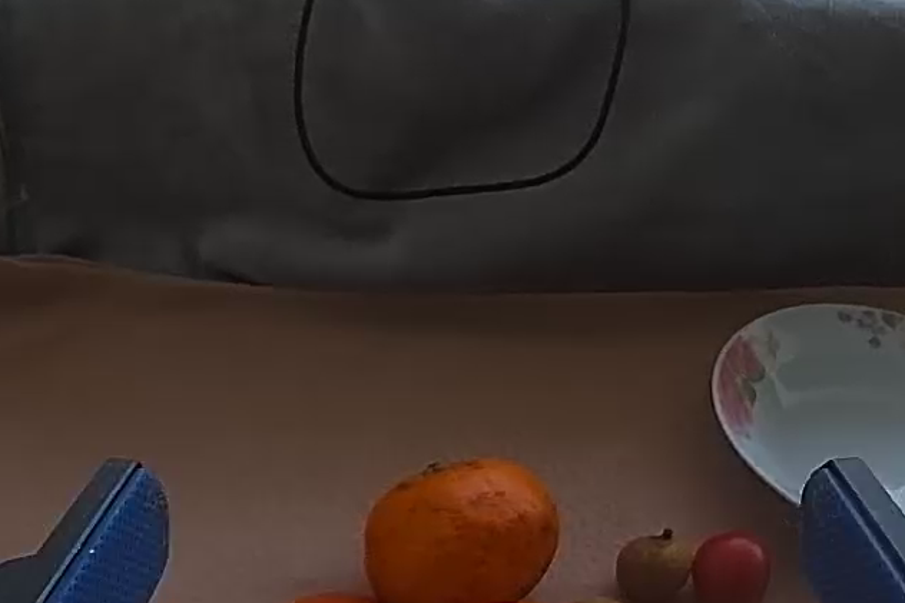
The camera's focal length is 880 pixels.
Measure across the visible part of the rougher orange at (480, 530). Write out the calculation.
Actual span ≈ 7.2 cm
Edges: (363, 572), (556, 504)
Span in the image = √((556 - 363)² + (572 - 504)²) = 205 px
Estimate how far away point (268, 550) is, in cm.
33.2
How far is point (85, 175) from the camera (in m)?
0.46
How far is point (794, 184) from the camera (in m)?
0.45
